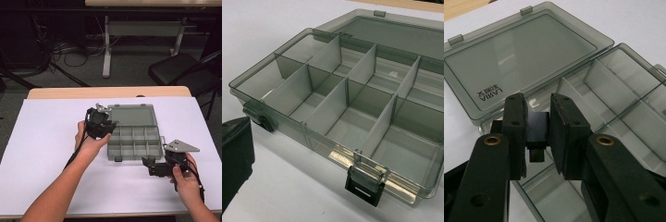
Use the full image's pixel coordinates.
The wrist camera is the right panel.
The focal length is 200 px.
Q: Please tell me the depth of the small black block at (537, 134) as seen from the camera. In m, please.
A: 0.096
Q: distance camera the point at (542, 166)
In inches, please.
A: 8.0
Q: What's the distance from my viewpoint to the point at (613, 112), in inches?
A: 9.9
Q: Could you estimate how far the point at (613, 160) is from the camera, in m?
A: 0.066
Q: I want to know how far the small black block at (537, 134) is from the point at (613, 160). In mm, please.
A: 39
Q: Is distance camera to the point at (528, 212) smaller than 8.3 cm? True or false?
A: False.
